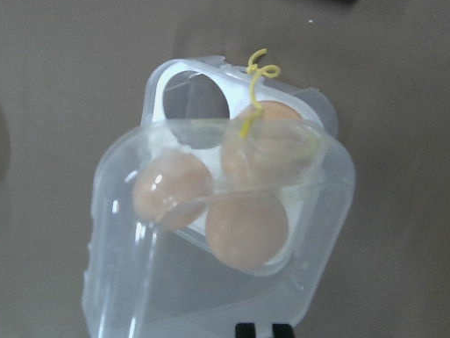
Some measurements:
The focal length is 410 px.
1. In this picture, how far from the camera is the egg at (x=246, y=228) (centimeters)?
19.6
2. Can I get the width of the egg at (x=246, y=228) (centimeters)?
4.1
